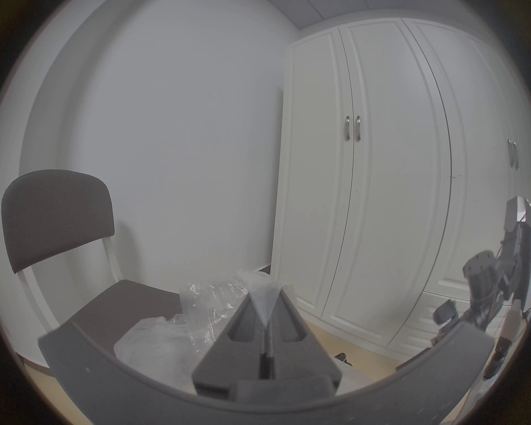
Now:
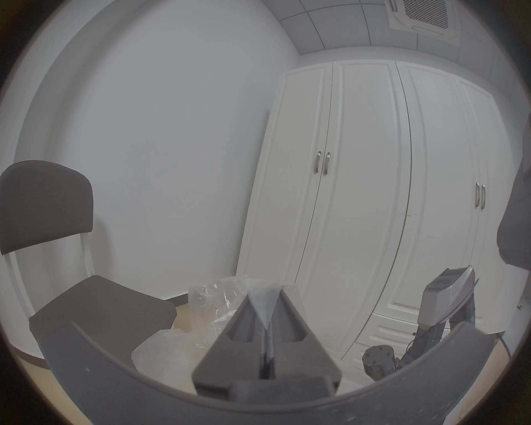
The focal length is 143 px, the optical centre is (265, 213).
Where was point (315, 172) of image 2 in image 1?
[347, 139]
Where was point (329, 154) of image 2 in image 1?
[359, 118]
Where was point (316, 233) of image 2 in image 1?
[357, 206]
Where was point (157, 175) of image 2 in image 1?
[177, 168]
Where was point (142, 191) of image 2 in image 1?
[163, 186]
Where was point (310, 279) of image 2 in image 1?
[354, 259]
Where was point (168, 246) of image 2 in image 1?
[199, 240]
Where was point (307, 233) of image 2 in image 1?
[348, 208]
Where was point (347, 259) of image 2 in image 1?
[394, 233]
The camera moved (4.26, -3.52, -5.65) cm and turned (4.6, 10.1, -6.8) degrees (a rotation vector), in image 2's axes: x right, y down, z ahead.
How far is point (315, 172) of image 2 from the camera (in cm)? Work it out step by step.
In image 1: (347, 139)
Lens distortion: too large to triangulate
Depth by eye ≈ 65.5 cm
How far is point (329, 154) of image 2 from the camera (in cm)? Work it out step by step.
In image 1: (359, 118)
Lens distortion: too large to triangulate
Depth by eye ≈ 61.1 cm
